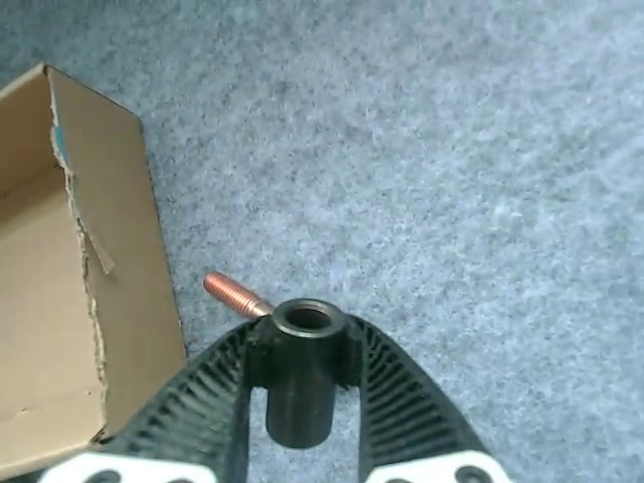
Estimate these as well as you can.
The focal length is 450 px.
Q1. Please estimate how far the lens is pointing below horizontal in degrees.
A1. 65

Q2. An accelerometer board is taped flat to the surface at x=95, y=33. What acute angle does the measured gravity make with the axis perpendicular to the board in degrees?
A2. 0

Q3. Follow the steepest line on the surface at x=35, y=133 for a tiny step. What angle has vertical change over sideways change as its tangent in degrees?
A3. 89

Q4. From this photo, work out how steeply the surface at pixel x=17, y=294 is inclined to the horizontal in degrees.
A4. 1

